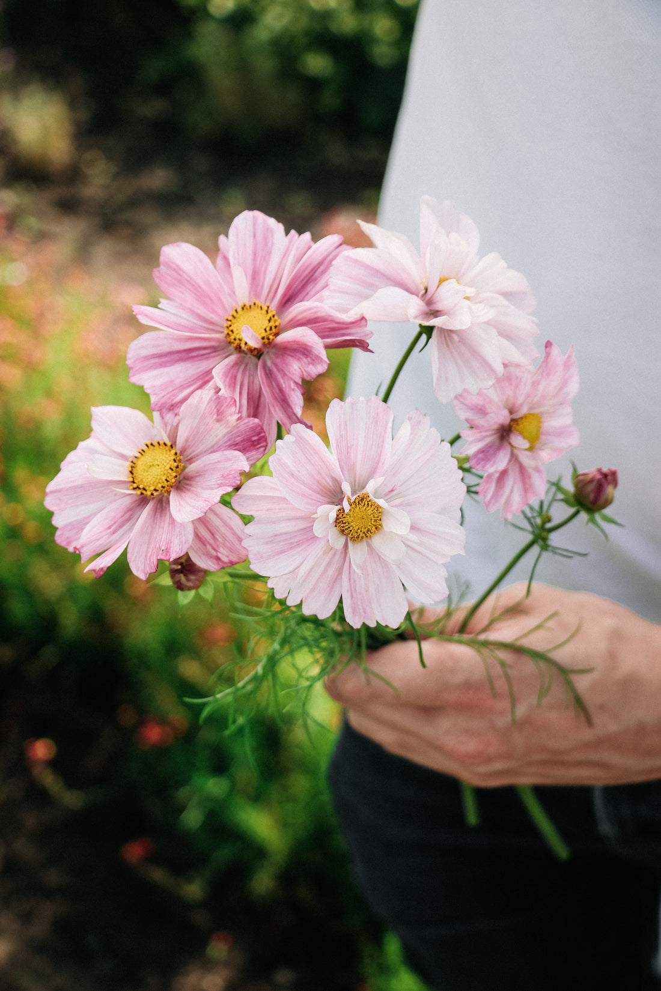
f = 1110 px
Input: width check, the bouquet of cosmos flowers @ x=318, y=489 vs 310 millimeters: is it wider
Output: No
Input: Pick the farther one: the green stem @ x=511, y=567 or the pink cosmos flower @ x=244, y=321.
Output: green stem
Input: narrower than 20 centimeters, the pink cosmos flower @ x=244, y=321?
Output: Yes
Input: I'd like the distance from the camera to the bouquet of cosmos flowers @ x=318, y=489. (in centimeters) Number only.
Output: 33.5
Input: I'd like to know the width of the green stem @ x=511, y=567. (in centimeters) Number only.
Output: 0.3
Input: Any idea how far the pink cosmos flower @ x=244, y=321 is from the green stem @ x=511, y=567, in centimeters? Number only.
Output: 14.1
